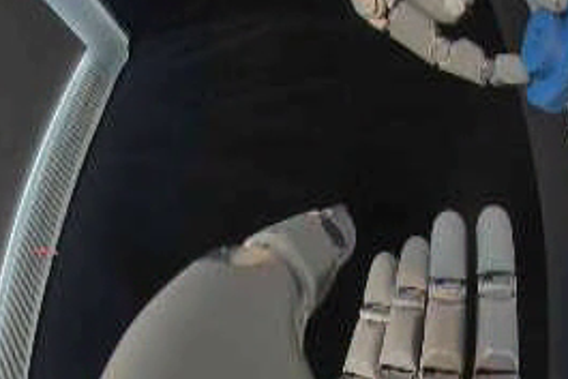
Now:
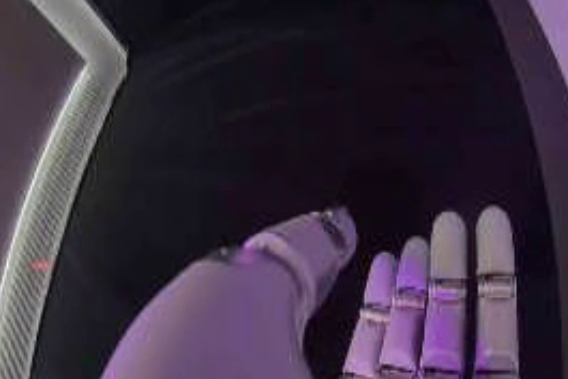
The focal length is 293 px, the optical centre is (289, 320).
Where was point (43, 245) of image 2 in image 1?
[44, 232]
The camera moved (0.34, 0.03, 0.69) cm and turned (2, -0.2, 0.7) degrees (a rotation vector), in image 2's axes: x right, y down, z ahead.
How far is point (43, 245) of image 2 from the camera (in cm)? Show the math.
Same point in image 1: (44, 232)
Lens distortion: too large to triangulate
Depth by eye ≈ 86.3 cm
